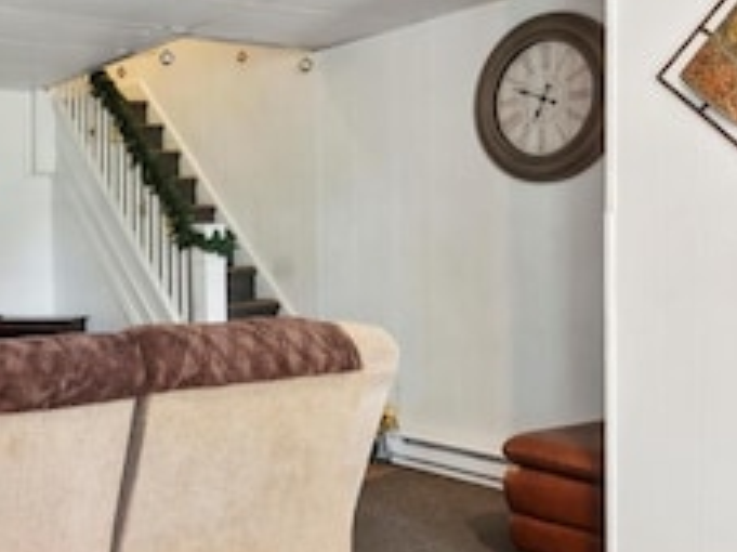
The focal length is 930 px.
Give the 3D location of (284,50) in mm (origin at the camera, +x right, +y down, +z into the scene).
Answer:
(-549, -1417, 5855)

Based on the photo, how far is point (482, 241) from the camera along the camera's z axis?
5005mm

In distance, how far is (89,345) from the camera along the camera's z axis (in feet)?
6.61

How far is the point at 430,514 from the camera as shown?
4.38m

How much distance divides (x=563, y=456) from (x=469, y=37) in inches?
91.7

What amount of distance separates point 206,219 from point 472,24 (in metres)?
2.10

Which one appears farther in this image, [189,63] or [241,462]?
[189,63]

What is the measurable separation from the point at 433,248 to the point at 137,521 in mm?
3209

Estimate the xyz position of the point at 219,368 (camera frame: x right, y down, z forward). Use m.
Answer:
(-0.37, 0.22, 2.24)

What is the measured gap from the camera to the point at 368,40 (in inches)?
214

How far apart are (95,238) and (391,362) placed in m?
4.25

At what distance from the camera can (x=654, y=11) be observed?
3090mm

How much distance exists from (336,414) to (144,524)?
0.61m

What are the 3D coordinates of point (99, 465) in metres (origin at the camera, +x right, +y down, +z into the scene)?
(-0.62, 0.44, 2.08)

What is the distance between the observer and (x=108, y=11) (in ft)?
14.5

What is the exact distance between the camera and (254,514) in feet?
8.16

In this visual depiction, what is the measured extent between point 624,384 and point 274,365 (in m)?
1.30

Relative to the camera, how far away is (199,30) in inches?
195

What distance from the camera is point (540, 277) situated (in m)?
4.80
